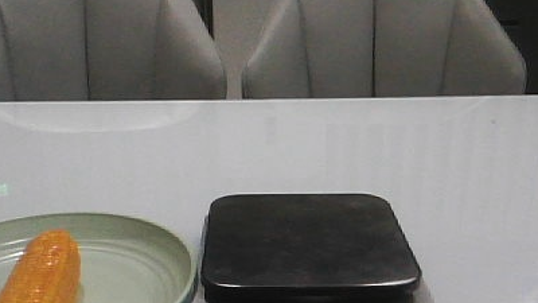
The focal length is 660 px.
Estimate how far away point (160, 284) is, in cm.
45.6
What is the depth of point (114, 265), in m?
0.48
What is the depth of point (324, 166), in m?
0.71
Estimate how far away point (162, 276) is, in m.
0.46
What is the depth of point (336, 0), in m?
1.22
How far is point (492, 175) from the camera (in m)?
0.67
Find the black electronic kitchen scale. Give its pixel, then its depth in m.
(307, 287), 0.394 m
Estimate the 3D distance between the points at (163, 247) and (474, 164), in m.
0.38
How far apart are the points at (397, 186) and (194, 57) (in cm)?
60.2
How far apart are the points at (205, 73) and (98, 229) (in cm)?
66.6
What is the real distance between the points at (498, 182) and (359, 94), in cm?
59.7
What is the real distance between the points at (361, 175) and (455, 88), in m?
0.57
